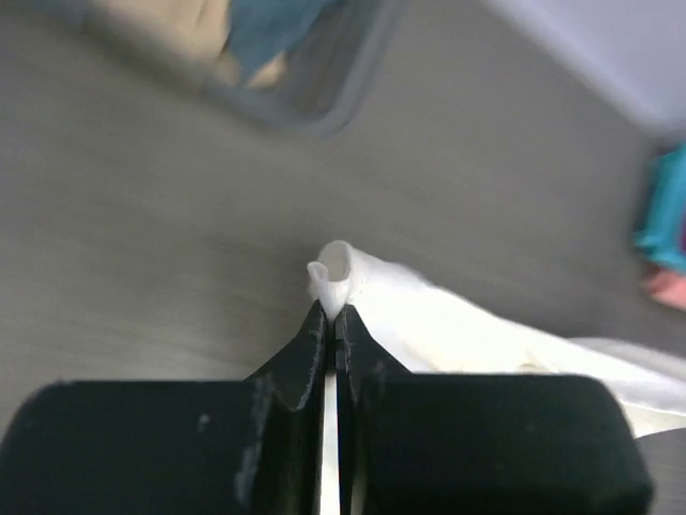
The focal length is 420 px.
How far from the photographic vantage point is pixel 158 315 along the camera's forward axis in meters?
0.321

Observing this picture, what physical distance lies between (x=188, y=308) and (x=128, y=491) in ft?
1.056

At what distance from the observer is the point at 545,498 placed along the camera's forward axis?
2.9 centimetres

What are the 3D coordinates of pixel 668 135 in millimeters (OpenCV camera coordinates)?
(502, -192, 644)

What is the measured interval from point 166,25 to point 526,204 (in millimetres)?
419

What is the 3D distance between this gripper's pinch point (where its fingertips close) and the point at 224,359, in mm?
223

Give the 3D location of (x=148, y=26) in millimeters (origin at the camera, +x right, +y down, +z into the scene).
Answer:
(-139, -166, 296)

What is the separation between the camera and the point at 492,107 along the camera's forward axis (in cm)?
49.1

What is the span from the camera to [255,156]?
0.361 m

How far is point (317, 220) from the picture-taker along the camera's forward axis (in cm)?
38.4

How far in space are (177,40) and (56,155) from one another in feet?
0.392

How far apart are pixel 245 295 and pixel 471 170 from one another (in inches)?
11.23

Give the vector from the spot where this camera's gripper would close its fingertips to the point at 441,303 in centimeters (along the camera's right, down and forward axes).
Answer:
(9.6, 2.3, 25.3)

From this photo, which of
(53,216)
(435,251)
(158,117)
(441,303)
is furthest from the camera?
(435,251)

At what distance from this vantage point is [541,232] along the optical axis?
518mm

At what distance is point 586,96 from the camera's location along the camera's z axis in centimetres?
57.3

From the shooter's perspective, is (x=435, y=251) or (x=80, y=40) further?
(x=435, y=251)

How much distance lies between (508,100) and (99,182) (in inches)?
17.63

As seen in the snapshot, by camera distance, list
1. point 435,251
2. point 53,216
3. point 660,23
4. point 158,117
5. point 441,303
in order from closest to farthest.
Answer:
point 53,216
point 158,117
point 441,303
point 435,251
point 660,23

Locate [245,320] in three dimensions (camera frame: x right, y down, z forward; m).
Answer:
(-0.082, 0.050, 0.351)

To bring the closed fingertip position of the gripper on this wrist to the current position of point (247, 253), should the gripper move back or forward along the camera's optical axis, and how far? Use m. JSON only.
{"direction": "forward", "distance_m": 0.204}

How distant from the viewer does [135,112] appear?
1.053ft

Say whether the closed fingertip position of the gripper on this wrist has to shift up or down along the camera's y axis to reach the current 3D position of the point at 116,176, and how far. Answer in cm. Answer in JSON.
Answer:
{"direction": "up", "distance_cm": 8.1}

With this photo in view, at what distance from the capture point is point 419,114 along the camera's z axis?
1.453 feet

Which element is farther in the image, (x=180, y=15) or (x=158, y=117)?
(x=158, y=117)

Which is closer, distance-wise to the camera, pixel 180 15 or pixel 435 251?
pixel 180 15
